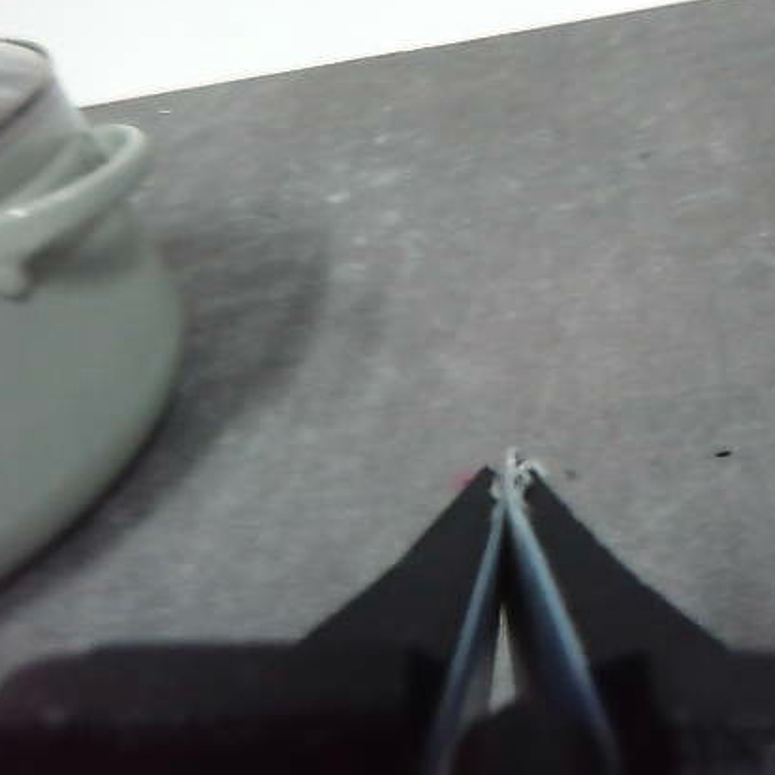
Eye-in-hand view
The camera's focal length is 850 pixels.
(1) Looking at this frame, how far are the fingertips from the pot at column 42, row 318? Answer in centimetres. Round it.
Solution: Around 21 centimetres
